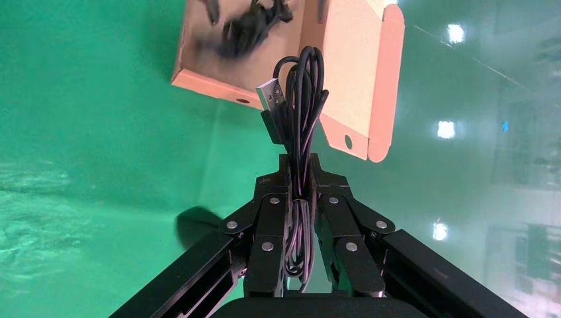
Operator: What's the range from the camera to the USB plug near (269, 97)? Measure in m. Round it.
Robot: 0.14 metres
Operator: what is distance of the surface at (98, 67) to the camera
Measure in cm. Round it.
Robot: 30 centimetres
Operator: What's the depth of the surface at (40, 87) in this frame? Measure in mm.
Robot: 280 millimetres
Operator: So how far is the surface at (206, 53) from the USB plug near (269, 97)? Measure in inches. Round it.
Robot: 10 inches
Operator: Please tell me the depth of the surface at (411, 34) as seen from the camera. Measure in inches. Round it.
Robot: 23 inches
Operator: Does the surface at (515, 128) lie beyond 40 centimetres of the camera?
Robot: yes
